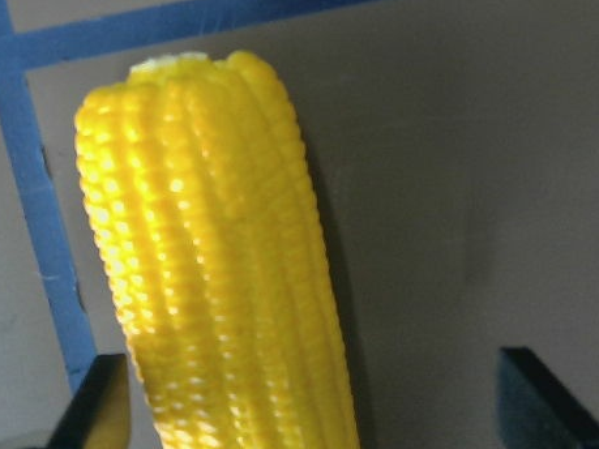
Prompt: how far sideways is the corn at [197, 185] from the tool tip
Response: 0.025 m left to line up with the corn.

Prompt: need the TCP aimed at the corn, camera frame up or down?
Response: Up, as the camera sees it.

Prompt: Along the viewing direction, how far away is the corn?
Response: 0.122 m from the camera.

